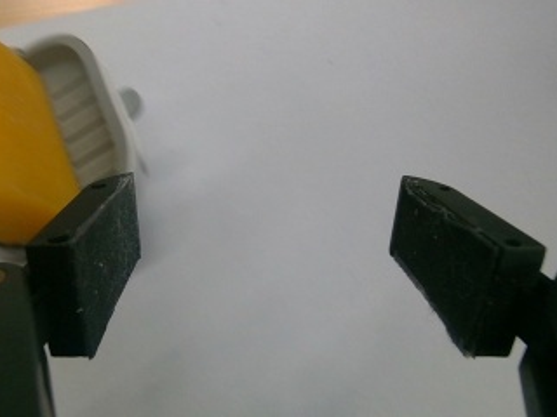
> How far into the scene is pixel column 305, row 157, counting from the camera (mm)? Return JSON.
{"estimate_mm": 274}
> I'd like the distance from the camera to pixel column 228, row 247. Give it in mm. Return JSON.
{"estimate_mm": 227}
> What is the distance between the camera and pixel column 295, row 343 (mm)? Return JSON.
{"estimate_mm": 210}
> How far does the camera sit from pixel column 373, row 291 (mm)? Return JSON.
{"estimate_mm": 237}
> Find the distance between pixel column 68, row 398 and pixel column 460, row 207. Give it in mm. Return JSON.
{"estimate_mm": 186}
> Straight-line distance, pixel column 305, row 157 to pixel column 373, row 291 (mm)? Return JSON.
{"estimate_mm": 102}
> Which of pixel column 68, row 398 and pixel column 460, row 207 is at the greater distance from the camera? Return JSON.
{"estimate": "pixel column 68, row 398"}
